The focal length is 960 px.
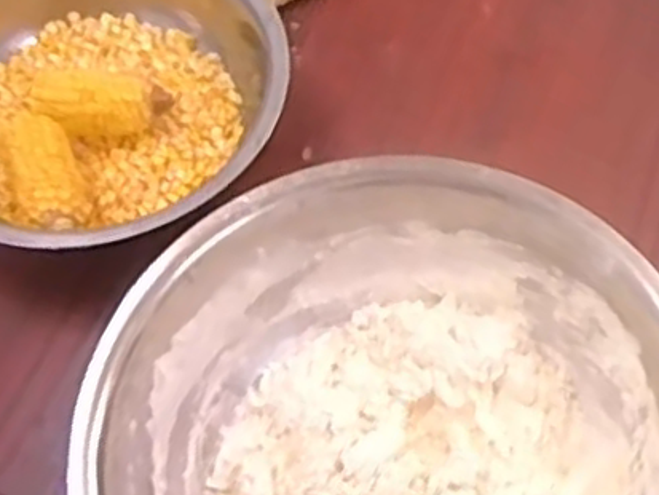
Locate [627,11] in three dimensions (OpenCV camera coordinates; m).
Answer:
(0.296, -0.234, 0.940)

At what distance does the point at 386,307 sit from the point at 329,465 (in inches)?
5.68

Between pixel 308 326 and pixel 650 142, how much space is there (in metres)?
0.36

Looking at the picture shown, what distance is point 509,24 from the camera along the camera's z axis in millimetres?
941

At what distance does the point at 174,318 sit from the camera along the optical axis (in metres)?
0.71

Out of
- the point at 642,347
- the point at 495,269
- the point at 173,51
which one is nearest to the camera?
the point at 642,347

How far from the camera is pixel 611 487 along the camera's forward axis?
0.69 meters

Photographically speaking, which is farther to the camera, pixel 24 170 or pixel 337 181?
pixel 24 170

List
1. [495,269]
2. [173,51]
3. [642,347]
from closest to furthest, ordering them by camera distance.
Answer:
1. [642,347]
2. [495,269]
3. [173,51]

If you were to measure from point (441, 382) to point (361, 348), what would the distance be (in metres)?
0.07

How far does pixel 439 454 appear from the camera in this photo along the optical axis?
71.3 centimetres

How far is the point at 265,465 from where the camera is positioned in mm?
720

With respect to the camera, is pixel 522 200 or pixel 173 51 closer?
pixel 522 200

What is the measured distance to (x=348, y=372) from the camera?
0.76m

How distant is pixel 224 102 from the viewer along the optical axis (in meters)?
0.90

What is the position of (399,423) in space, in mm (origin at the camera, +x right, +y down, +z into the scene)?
(55, 137, 734)

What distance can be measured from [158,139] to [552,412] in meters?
0.42

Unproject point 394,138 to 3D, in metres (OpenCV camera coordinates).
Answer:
(0.062, -0.100, 0.890)

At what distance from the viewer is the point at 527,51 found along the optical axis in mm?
927

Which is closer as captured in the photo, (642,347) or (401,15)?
(642,347)

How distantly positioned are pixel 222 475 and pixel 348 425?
0.11m

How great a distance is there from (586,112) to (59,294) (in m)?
0.49

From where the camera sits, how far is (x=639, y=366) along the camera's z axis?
68.5cm
